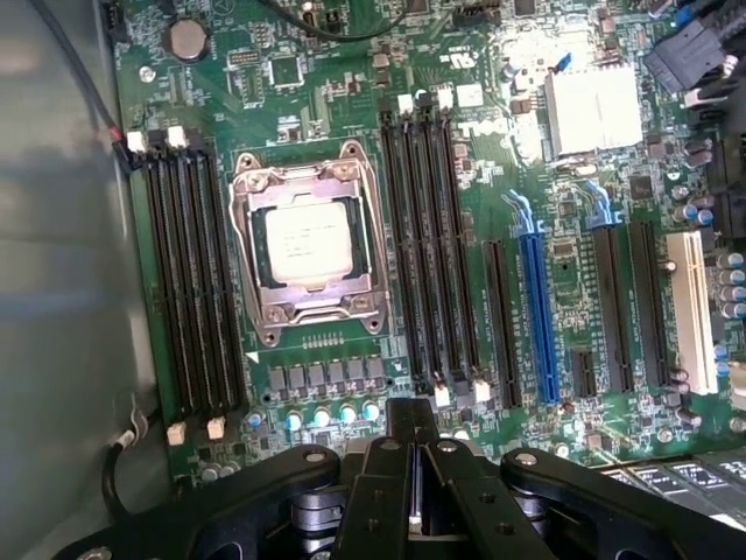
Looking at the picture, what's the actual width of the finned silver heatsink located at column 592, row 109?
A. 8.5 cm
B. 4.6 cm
B
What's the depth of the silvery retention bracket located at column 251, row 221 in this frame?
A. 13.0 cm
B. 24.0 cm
B
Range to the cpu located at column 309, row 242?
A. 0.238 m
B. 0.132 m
A
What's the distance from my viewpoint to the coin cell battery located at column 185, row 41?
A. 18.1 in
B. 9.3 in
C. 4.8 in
B
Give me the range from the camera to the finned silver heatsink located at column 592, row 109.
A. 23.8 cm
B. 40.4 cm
A
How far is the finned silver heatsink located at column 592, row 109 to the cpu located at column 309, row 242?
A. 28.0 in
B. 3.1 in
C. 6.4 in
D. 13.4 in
C
